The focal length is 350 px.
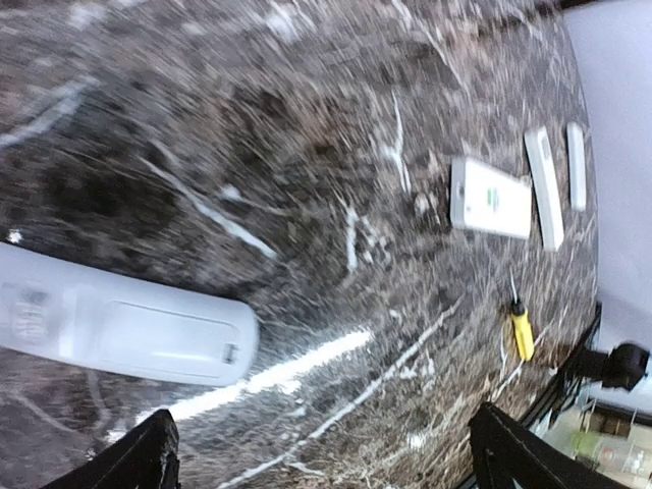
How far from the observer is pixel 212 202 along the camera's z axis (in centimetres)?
16.9

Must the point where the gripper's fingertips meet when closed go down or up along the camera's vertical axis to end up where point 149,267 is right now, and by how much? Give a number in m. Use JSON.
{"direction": "up", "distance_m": 0.044}

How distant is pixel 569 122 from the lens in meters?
0.458

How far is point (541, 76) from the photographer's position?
390 millimetres

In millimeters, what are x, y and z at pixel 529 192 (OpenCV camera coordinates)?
(226, -58, 324)

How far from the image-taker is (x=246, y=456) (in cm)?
18.5

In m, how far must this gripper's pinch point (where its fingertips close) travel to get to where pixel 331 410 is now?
0.138

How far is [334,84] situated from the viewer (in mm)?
204

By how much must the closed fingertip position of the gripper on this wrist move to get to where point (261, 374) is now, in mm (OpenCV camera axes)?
(-35, 19, 97)

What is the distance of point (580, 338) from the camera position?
549 millimetres

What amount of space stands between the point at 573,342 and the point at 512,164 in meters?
0.422

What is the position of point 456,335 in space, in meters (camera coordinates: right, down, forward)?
(0.124, 0.080, 0.288)

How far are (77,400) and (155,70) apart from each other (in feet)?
0.557

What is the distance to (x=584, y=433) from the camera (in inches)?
25.05

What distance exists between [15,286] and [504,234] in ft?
1.271

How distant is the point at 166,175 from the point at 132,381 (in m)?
0.104

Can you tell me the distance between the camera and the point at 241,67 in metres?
0.172

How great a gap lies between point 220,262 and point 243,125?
0.239 feet

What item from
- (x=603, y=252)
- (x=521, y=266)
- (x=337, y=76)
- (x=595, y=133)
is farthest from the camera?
(x=603, y=252)

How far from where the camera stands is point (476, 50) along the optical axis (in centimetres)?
29.2

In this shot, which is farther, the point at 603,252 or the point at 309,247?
the point at 603,252

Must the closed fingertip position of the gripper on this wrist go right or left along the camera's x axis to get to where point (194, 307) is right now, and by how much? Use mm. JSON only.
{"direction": "left", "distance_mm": 58}

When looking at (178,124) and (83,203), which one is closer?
(83,203)

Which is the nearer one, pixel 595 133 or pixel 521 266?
pixel 521 266

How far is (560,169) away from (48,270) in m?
0.579

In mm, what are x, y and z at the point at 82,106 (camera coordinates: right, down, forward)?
(-111, -66, 130)

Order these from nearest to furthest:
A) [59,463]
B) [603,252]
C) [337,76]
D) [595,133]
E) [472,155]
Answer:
1. [59,463]
2. [337,76]
3. [472,155]
4. [595,133]
5. [603,252]
